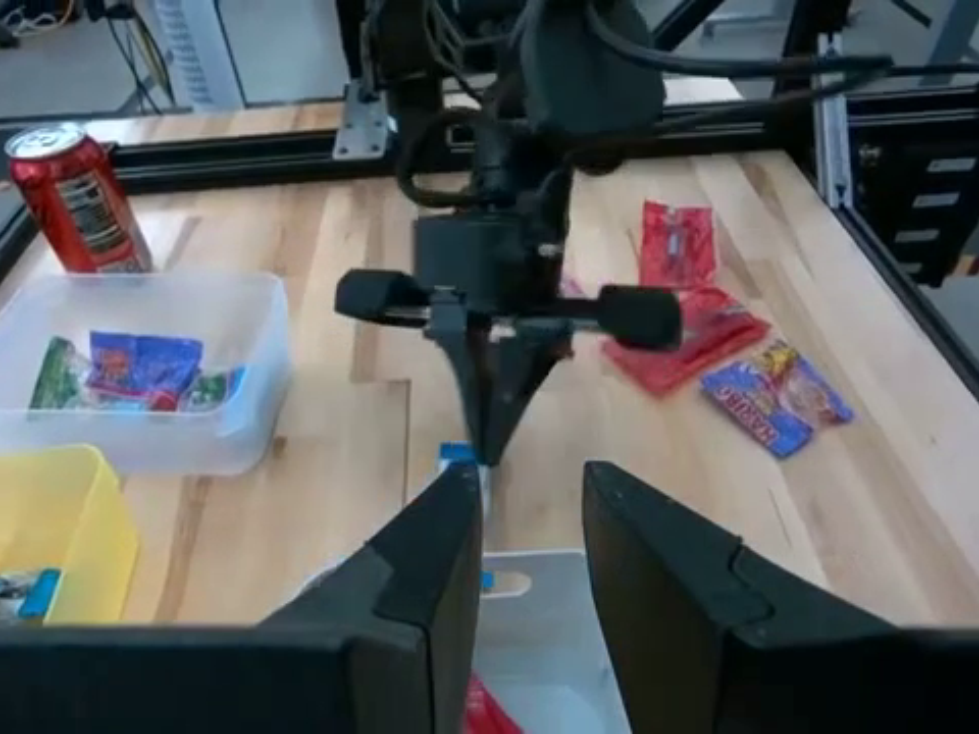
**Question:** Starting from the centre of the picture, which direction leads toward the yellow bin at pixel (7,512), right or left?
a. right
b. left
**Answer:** b

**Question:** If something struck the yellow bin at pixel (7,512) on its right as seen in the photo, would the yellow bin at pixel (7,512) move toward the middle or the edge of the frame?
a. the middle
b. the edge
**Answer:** b

